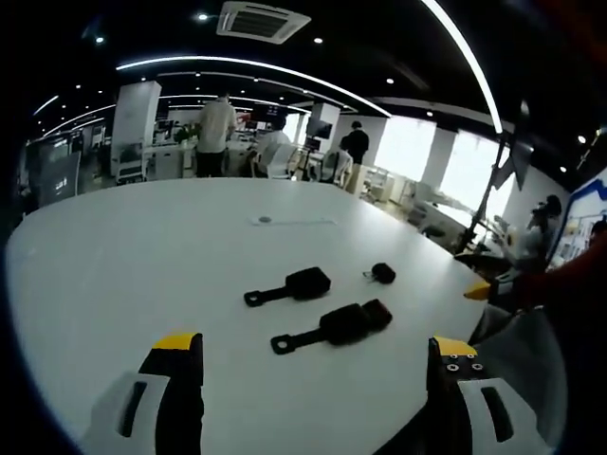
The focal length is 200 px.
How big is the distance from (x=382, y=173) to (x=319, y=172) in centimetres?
214.0

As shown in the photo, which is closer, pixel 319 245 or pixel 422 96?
pixel 319 245

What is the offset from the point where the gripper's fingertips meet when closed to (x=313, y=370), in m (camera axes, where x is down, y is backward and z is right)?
(0.110, -0.114, -0.004)

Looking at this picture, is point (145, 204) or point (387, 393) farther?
point (145, 204)

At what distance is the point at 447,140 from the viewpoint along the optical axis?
333.0 centimetres

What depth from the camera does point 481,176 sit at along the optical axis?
287.3cm

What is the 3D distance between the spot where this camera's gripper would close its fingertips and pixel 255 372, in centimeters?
15.8

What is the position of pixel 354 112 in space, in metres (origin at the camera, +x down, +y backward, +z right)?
(-3.998, -5.111, 1.231)

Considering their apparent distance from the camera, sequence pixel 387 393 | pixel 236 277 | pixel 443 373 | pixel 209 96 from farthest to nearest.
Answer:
pixel 209 96
pixel 236 277
pixel 387 393
pixel 443 373

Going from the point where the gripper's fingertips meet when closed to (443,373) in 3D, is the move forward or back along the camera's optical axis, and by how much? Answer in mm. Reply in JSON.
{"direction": "back", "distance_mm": 55}

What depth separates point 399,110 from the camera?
4.019 metres

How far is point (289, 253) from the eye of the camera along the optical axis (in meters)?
0.463

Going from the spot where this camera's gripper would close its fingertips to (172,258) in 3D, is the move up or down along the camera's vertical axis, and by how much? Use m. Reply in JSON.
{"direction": "up", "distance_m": 0.027}

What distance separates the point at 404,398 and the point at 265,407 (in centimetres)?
18.8

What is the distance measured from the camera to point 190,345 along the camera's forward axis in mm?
80

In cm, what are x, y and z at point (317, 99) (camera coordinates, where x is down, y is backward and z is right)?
(-425.7, -482.6, 9.9)

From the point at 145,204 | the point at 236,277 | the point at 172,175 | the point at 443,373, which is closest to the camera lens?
the point at 443,373

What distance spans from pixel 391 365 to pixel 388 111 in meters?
5.807

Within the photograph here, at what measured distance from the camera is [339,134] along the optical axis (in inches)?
214.96

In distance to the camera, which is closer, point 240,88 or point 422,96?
point 422,96

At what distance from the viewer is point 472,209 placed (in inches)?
123.09

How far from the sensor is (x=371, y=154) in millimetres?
4996

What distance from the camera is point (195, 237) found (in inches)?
16.84

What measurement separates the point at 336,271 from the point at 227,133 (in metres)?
2.490

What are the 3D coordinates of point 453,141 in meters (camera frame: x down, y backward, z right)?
(-2.234, -3.210, 3.075)

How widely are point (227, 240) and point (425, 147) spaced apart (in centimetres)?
486.4

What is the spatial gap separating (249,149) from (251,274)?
2772 millimetres
